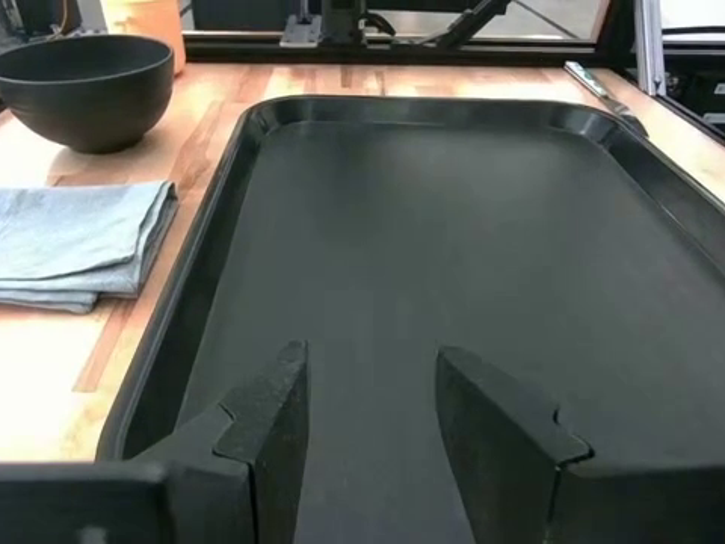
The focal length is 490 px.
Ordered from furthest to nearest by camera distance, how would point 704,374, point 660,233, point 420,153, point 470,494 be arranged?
point 420,153
point 660,233
point 704,374
point 470,494

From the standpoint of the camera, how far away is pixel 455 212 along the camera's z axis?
433mm

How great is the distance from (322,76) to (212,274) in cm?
50.5

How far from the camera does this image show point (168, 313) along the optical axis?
26.7cm

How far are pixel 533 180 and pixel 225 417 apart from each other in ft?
1.533

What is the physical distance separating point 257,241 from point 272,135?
20.4 centimetres

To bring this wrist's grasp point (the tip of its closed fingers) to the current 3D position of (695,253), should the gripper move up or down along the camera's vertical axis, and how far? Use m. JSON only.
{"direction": "up", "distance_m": 0.035}

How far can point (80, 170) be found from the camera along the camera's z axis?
1.575 feet

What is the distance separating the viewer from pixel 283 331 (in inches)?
12.15

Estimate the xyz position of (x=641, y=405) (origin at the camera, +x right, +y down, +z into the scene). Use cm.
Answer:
(15.4, 7.4, 27.9)

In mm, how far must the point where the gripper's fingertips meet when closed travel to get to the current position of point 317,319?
213

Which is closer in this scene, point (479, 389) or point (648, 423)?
point (479, 389)

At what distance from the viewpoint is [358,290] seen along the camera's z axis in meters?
0.344

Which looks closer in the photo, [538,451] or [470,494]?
[538,451]

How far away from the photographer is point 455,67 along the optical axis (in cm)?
80.0

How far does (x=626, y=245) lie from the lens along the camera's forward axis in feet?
1.325

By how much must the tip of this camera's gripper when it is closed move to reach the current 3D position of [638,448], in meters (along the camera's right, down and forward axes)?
(0.138, 0.070, 0.147)

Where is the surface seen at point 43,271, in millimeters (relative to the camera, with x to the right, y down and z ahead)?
(-220, -1, 319)

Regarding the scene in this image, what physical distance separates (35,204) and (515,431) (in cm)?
43.9

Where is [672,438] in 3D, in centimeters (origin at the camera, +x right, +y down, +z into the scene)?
(16.1, 8.7, 26.3)

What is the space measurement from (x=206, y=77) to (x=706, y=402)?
0.710m

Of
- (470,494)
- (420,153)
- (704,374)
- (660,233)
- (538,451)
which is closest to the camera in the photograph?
(538,451)

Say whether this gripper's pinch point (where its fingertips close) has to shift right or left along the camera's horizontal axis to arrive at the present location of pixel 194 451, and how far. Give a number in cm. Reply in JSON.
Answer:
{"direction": "left", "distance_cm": 2.3}

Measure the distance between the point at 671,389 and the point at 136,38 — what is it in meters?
0.614

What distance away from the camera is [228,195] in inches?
15.99

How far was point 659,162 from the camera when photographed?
18.53 inches
